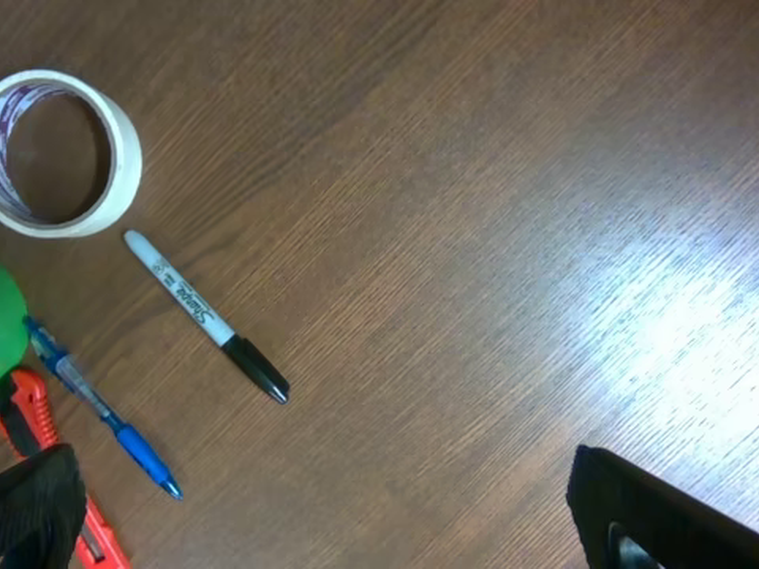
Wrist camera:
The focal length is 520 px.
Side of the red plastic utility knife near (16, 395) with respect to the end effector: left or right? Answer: Should be left.
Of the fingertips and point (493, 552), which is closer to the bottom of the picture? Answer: Point (493, 552) is closer to the bottom edge than the fingertips.
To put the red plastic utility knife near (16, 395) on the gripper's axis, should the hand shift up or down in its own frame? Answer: Shift down.
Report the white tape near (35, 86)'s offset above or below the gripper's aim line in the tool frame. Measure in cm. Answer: You'd move 5 centimeters up.
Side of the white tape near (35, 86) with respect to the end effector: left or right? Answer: Should be left.
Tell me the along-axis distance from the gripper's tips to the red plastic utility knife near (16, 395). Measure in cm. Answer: It's 18 centimeters.
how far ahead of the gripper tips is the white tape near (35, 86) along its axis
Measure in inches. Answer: 9 inches ahead.
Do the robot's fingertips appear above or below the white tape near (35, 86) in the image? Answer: The robot's fingertips appear below the white tape near (35, 86) in the image.
